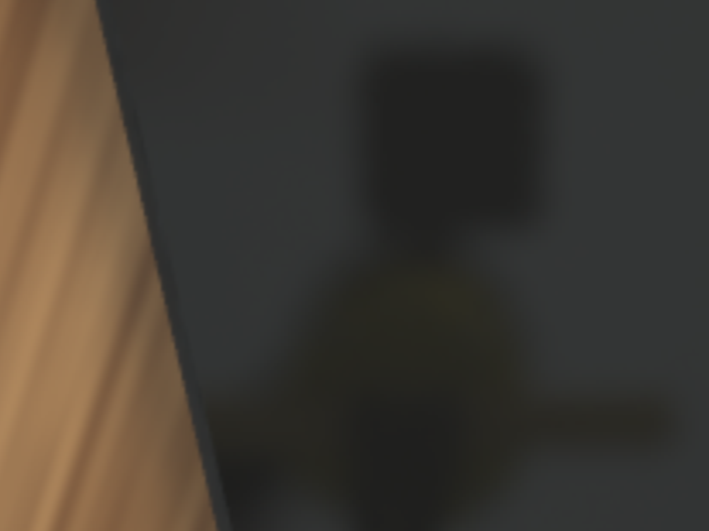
What's the camera's distance to the phone at (549,340)? -> ~0.125 metres
Tell me if pixel (662,272) is nearer to the camera than 0.2 metres. True or false? -> True
what is distance between the phone at (549,340) and pixel (220,279) -> ~0.034 metres
